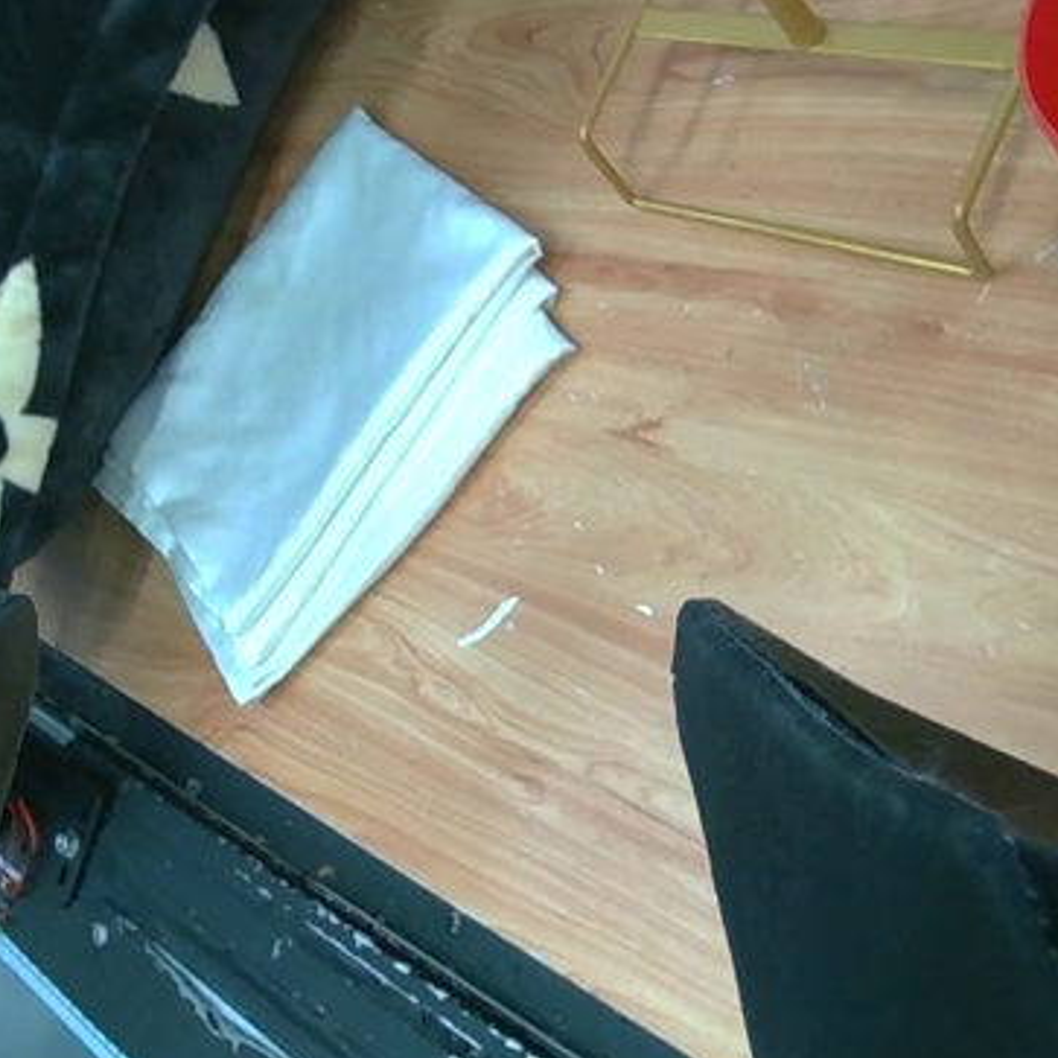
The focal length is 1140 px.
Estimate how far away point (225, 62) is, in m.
0.554
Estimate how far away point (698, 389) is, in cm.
43.5
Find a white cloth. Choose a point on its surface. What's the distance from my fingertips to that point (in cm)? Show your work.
Where the fingertips would meet: at (350, 629), depth ≈ 14.9 cm
White cloth: at (371, 339), depth ≈ 53.2 cm
Forward = object depth - fingertip depth = 53.2 - 14.9 = 38.3 cm
Right of the fingertips ≈ -0.7 cm
Down from the fingertips ≈ -8.5 cm
Straight-line distance = √(forward² + right² + down²) = √(38.3² + (-0.7)² + (-8.5)²) = 39.2 cm
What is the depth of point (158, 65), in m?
0.514
